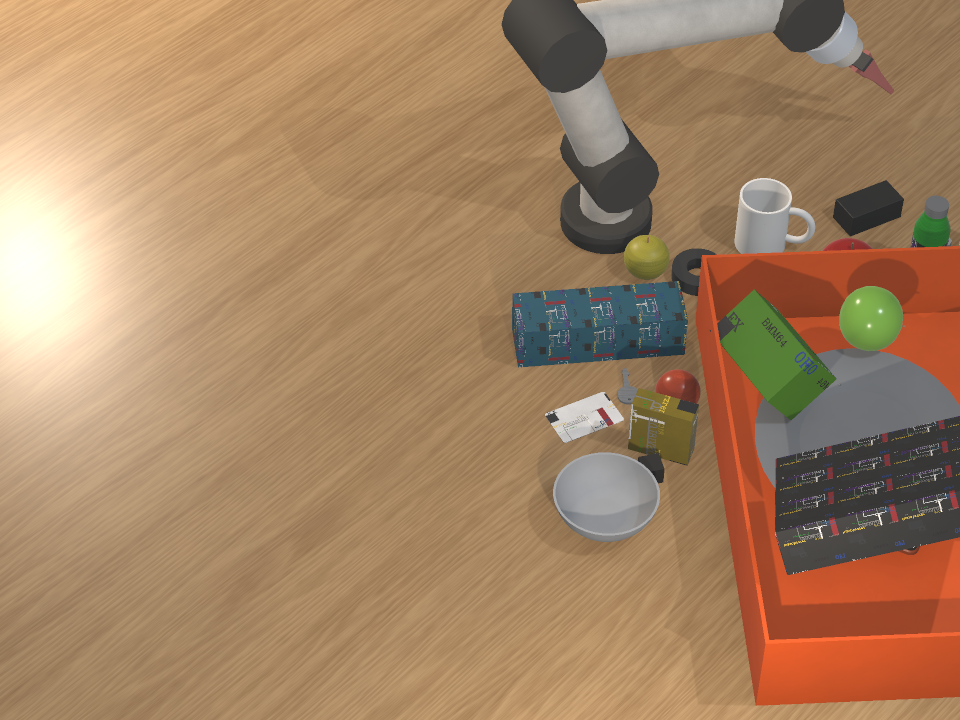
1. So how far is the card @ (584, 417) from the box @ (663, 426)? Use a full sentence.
The Euclidean distance from the card @ (584, 417) to the box @ (663, 426) measures 13cm.
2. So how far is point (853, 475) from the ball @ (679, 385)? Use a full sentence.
The Euclidean distance from point (853, 475) to the ball @ (679, 385) measures 33cm.
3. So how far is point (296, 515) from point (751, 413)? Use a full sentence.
The Euclidean distance from point (296, 515) to point (751, 413) measures 59cm.
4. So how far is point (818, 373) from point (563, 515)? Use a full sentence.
The Euclidean distance from point (818, 373) to point (563, 515) measures 36cm.
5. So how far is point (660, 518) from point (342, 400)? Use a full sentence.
The Euclidean distance from point (660, 518) to point (342, 400) measures 44cm.
